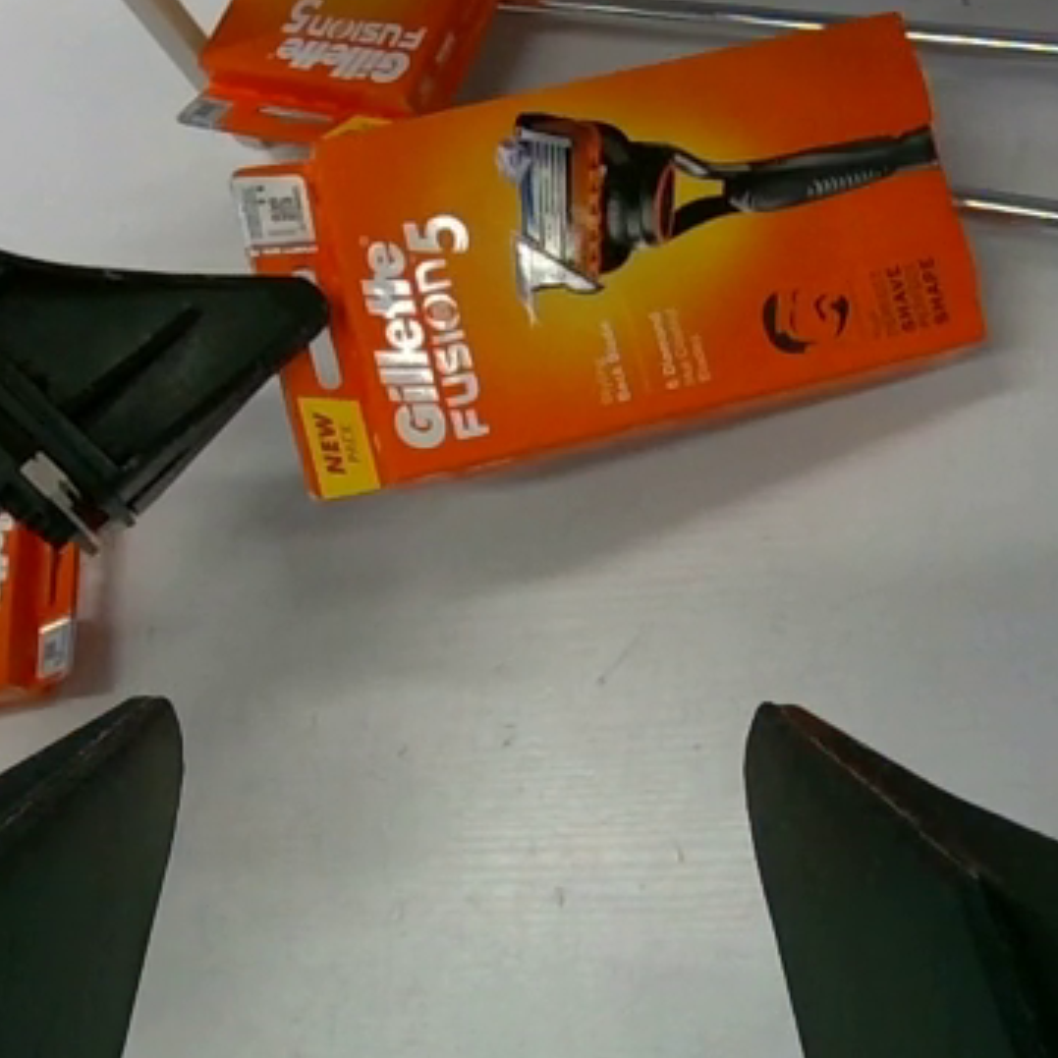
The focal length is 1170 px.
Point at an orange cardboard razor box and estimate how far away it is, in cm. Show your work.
Position in the image: (708, 234)
Opposite edges: (334, 320), (943, 179)
Apparent span = sqrt((943 - 334)**2 + (320 - 179)**2) = 625 px
Actual span ~ 18.0 cm
Depth = focal length * actual span / apparent span = 1170 * 18.0 / 625 = 33.7 cm
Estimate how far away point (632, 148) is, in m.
0.327
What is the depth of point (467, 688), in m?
0.385
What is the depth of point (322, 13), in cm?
42.9
